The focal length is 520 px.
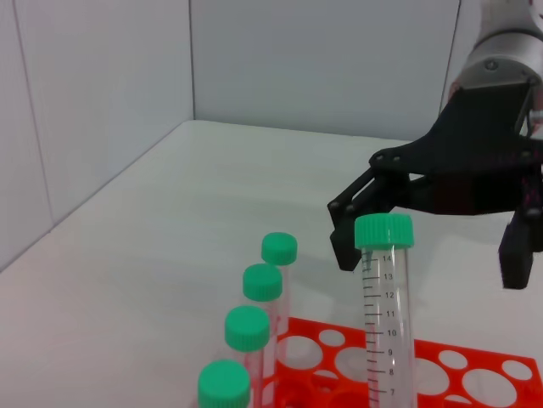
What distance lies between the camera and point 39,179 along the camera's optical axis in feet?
1.583

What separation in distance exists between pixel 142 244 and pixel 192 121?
14.11 inches

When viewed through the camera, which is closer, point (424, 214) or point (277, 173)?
point (424, 214)

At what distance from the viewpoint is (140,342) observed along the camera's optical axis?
0.383 meters

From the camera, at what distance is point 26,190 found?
467mm

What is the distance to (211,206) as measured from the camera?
1.873 ft

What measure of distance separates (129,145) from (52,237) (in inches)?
7.12

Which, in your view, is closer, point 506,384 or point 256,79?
point 506,384

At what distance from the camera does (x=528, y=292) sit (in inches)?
18.08

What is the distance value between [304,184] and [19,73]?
0.331m

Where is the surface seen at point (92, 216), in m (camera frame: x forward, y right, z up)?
(0.540, -0.180, -0.010)

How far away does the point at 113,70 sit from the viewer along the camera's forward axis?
0.577 m

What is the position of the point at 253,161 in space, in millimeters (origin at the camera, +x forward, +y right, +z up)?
(686, -17, 59)

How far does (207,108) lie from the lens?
32.53 inches

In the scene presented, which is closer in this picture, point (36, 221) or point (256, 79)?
point (36, 221)

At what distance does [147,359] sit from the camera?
36.9 centimetres

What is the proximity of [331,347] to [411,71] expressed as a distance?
537 mm

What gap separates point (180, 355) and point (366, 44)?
1.752 feet

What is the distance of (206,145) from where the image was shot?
2.385 feet

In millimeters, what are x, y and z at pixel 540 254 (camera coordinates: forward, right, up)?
(517, 271, -48)

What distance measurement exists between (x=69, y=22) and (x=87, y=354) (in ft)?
0.993

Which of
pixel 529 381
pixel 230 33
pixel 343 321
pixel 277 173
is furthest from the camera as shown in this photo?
pixel 230 33

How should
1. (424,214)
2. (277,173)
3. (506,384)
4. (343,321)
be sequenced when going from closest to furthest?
(506,384) < (343,321) < (424,214) < (277,173)
